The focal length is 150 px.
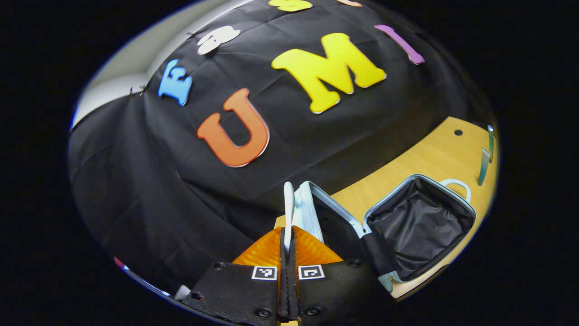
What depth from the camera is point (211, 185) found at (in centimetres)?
58.9

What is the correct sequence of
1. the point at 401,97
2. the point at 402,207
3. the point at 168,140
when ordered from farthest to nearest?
the point at 168,140 > the point at 401,97 > the point at 402,207

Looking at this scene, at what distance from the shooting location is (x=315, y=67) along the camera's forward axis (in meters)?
0.37

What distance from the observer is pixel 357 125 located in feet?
1.40

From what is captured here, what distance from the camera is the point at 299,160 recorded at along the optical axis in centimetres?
51.9

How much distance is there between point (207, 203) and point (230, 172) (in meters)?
0.22

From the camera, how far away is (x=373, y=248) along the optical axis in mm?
232

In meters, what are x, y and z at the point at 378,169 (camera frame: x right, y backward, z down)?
(0.360, -0.494, 0.020)

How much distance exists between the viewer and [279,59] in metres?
0.37

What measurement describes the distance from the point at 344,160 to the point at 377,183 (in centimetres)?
16.4

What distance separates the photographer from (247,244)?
0.60 m

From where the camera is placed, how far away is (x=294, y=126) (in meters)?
0.47

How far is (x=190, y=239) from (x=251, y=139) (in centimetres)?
60.5

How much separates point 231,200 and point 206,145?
31.1 cm

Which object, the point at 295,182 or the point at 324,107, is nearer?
the point at 324,107

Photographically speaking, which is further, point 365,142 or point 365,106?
point 365,142

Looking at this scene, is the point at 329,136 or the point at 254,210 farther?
the point at 254,210

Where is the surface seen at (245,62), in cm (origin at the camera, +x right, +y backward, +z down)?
(-16.1, -38.9, -43.7)

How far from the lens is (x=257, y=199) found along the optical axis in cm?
62.5

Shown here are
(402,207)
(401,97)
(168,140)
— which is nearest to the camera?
(402,207)

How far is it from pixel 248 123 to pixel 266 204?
16.17 inches

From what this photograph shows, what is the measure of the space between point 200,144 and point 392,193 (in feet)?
2.47

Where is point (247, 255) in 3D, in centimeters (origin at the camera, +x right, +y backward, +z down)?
(-3.0, -8.0, 7.3)
